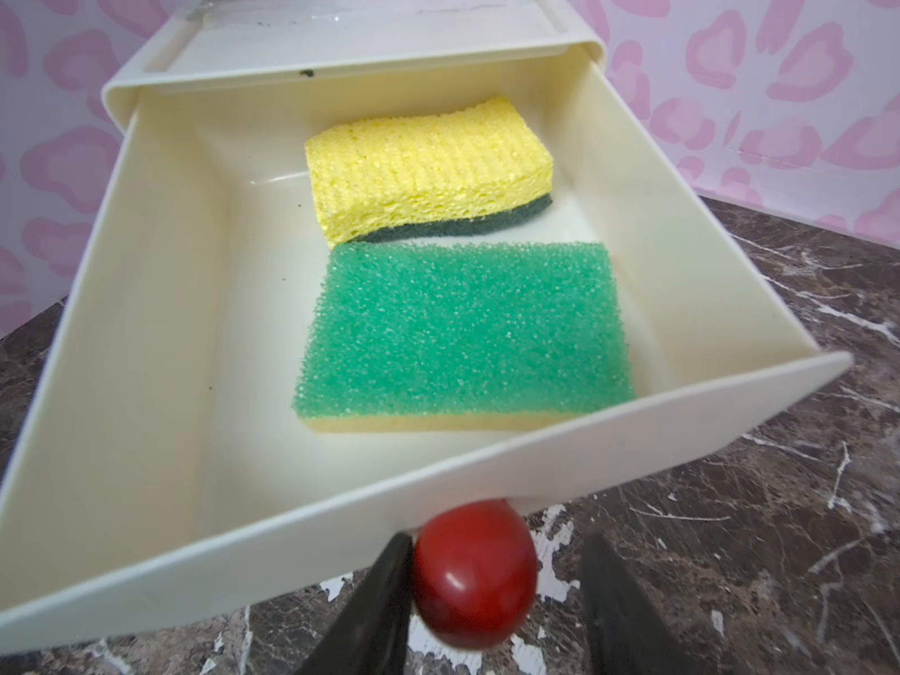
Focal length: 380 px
Q: Left or right of the claw is the open drawer @ column 134, row 328? Reply in plain English.
A: Relative to the end effector, the open drawer @ column 134, row 328 falls on the left.
Q: Tell me how much farther the gripper must advance to line up with the open drawer @ column 134, row 328. Measure in m. Reply in plain English.
A: Counting only the direction the gripper points, the open drawer @ column 134, row 328 is ahead of the jaw tips by 0.044 m.
